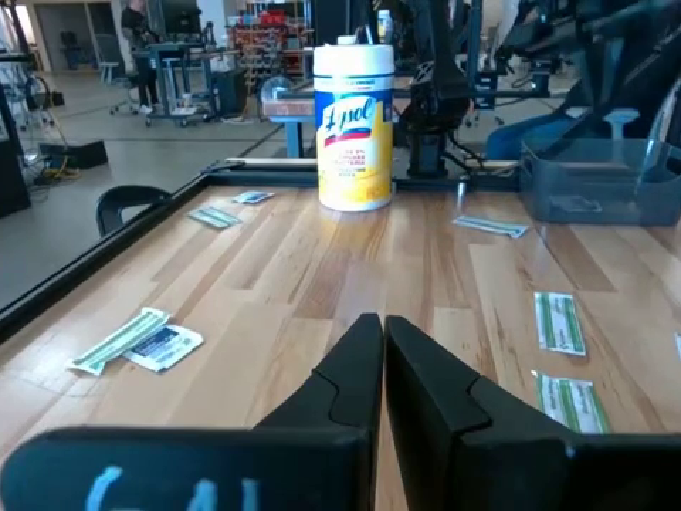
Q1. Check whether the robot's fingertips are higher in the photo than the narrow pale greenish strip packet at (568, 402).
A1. yes

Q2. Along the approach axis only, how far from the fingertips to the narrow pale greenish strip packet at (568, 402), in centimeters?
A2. 16.5

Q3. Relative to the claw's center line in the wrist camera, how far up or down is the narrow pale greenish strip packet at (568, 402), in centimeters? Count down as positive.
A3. 14.2

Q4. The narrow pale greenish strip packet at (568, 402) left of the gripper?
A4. no

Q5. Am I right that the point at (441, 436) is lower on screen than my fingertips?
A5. yes

